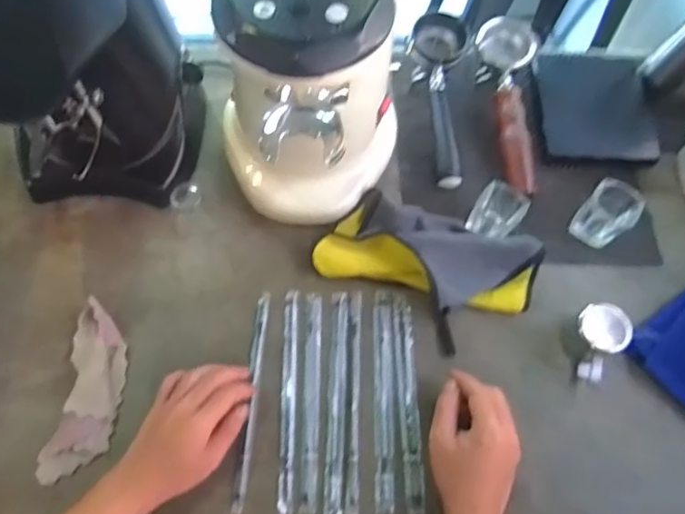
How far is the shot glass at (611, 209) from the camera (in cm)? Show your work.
Edges: (632, 186), (585, 245)
True size ≈ 8.4 cm
Size in the image = √((632 − 585)² + (245 − 186)²) = 75 px
Focal length ≈ 550 px
Distance = focal length × true size ÷ size in the image = 550 × 8.4 ÷ 75 = 61.6 cm
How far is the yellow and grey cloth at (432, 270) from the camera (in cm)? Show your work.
Edges: (316, 243), (525, 310)
True size ≈ 24.1 cm
Size in the image = √((525 − 316)² + (310 − 243)²) = 219 px
Distance = focal length × true size ÷ size in the image = 550 × 24.1 ÷ 219 = 60.5 cm
